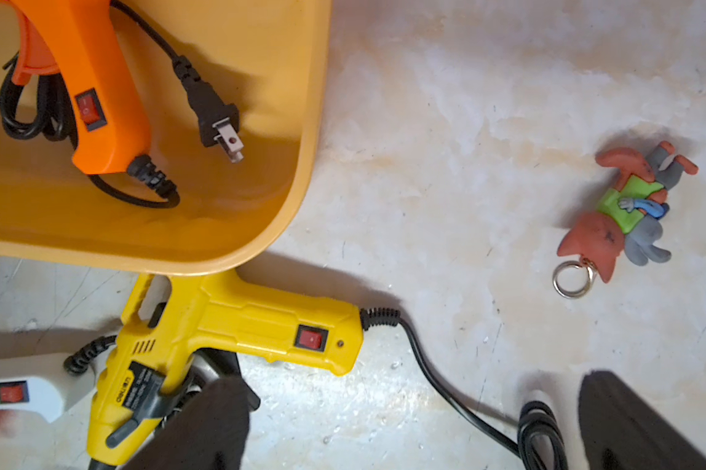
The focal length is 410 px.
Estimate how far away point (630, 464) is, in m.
0.080
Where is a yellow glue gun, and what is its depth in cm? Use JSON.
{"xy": [222, 313], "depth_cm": 20.4}
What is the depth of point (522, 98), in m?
0.231
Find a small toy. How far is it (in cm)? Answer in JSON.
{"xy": [623, 226], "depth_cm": 21.6}
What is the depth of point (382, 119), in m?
0.230
